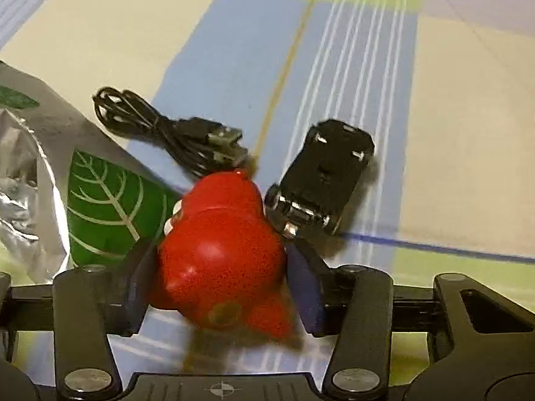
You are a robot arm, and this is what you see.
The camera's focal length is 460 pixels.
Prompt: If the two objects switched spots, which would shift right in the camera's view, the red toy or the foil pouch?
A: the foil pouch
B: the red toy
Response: A

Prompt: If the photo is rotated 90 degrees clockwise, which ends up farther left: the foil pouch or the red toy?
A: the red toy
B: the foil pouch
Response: A

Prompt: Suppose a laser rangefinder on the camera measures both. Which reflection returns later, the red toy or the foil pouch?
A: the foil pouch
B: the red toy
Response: A

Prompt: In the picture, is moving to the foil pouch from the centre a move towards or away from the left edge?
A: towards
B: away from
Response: A

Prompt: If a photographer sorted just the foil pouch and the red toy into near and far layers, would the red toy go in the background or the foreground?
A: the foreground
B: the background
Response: A

